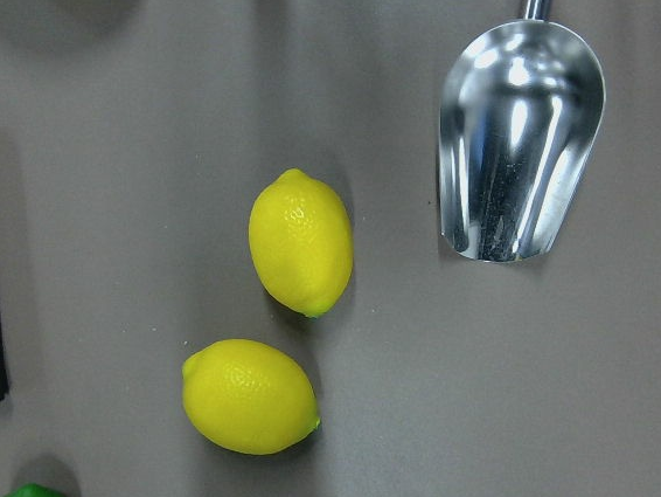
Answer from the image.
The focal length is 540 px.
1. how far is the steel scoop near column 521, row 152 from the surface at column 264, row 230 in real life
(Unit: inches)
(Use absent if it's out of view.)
6.6
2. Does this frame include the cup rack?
no
